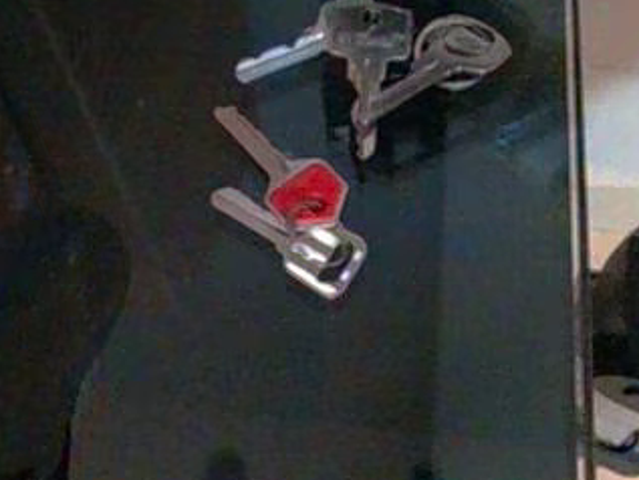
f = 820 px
Along the camera's viewing axis, point column 529, row 305 is 22.8 centimeters out.
The z-distance from the camera to the red-headed key at column 303, row 200 is 23.2 centimeters.
Judging by eye, point column 567, row 319 is 22.8 centimeters from the camera.
From the viewpoint of this photo, point column 71, row 29 is 25.4 centimeters away.
Looking through the camera, point column 474, row 351 is about 22.2 centimeters away.
Seen from the camera, point column 329, row 113 lies at a depth of 24.6 centimeters.
In camera coordinates, point column 281, row 9 has a depth of 26.2 centimeters.
